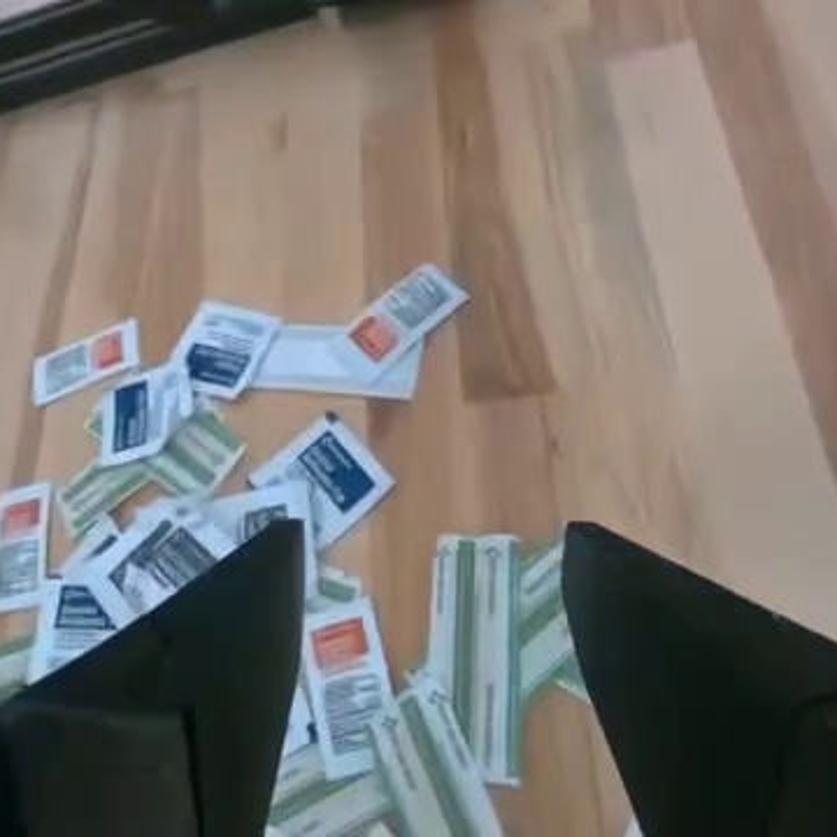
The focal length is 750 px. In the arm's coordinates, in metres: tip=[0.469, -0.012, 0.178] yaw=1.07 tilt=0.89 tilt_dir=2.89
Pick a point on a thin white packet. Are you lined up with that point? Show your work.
Thin white packet: at (231, 333)
Spot straight below the gripper: (546, 708)
Offset right in the image: about -0.136 m
Offset up in the image: about 0.183 m
Image right, in the arm's axes = (cos(yaw), sin(yaw)) = (cos(1.07), sin(1.07)) = (0.480, 0.877)
Image up, in the arm's axes = (-sin(yaw), cos(yaw)) = (-0.877, 0.480)
Move = offset right * image right + offset up * image up = -0.136 * (0.480, 0.877) + 0.183 * (-0.877, 0.480) = (-0.226, -0.031) m
Goal = tip + move = (0.469, -0.012) + (-0.226, -0.031) = (0.243, -0.043) m
Length of the move = sqrt((-0.226)^2 + (-0.031)^2) = 0.228 m
Lined up (within 0.02 m)? 0.228 >= 0.02, so no
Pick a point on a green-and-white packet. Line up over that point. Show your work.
Green-and-white packet: at (426, 763)
Spot straight below the gripper: (546, 708)
Offset right in the image: about -0.044 m
Offset up in the image: about -0.017 m
Image right, in the arm's axes = (cos(yaw), sin(yaw)) = (cos(1.07), sin(1.07)) = (0.480, 0.877)
Image up, in the arm's axes = (-sin(yaw), cos(yaw)) = (-0.877, 0.480)
Move = offset right * image right + offset up * image up = -0.044 * (0.480, 0.877) + (-0.017) * (-0.877, 0.480) = (-0.006, -0.047) m
Goal = tip + move = (0.469, -0.012) + (-0.006, -0.047) = (0.463, -0.059) m
Length of the move = sqrt((-0.006)^2 + (-0.047)^2) = 0.047 m
Lined up before moving (within 0.02 m)? 0.047 >= 0.02, so no
